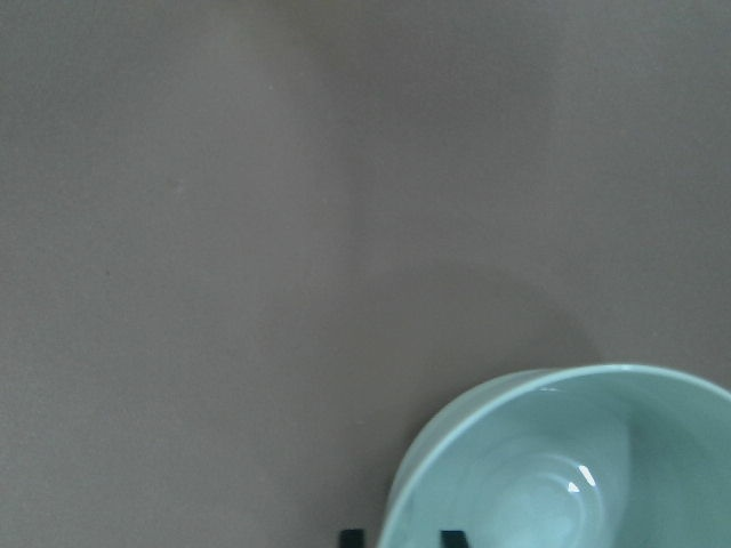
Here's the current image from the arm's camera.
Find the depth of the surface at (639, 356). The camera is 17.4 centimeters from the surface at (639, 356).
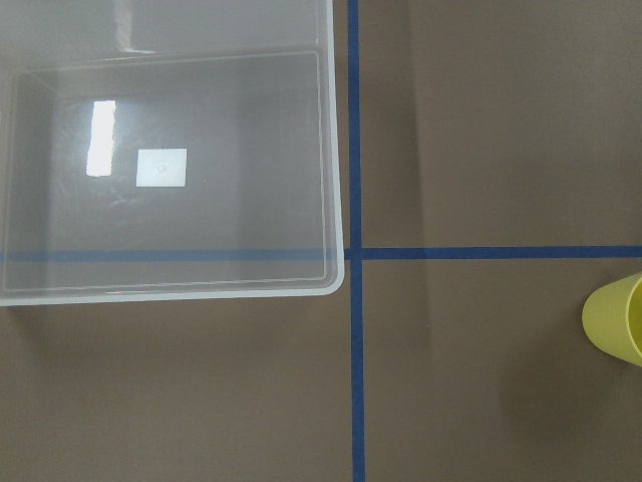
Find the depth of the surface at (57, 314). The camera is 40.6 centimeters from the surface at (57, 314).
